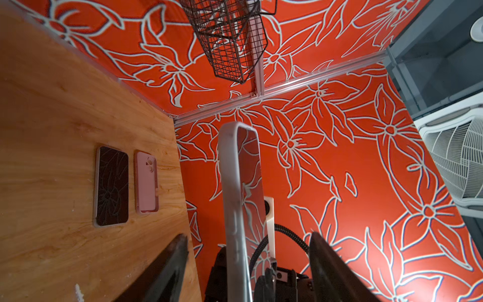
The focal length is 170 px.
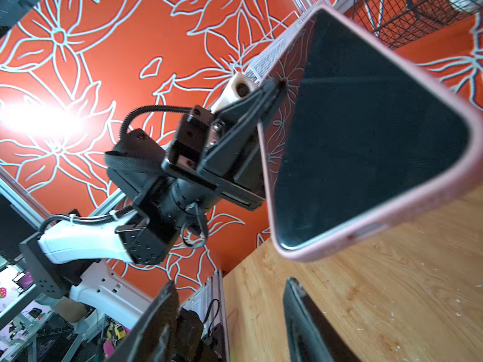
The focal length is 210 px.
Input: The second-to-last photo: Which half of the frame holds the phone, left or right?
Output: Left
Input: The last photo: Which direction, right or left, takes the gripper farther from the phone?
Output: Left
